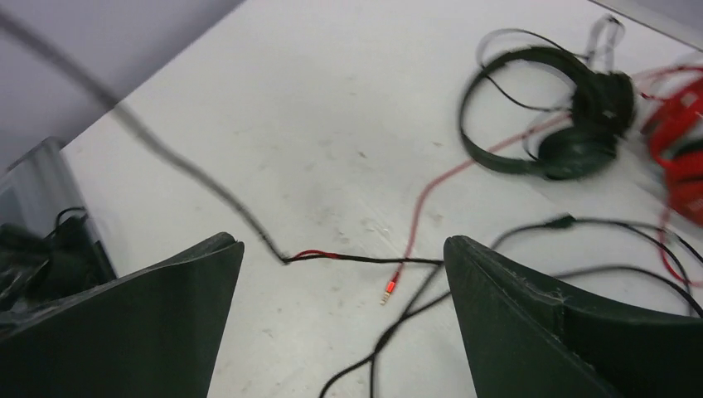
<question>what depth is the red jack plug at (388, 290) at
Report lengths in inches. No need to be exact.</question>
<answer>15 in</answer>
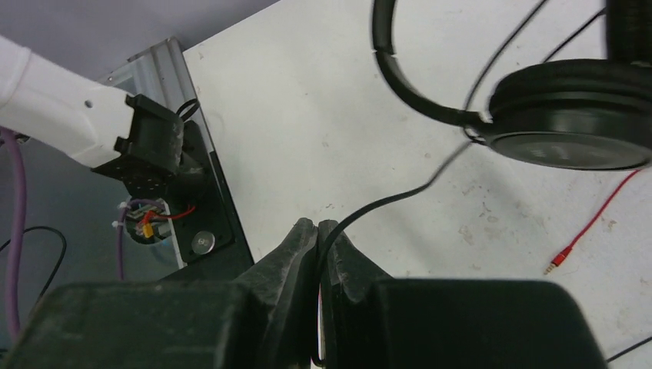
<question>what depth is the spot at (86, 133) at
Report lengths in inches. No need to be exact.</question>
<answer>11 in</answer>
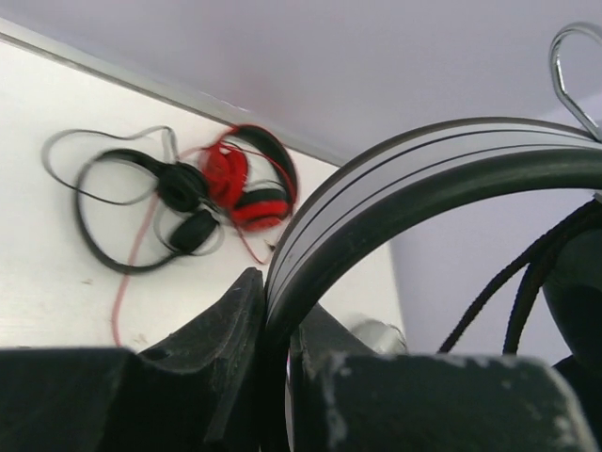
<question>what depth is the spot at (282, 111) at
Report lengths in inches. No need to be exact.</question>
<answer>29 in</answer>
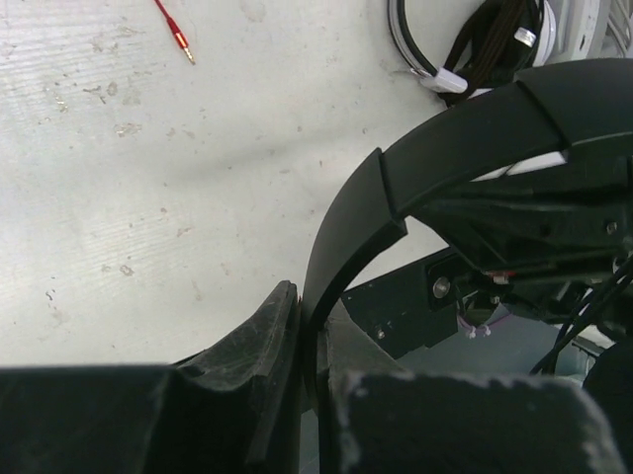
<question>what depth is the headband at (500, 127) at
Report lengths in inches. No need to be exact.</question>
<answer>3 in</answer>
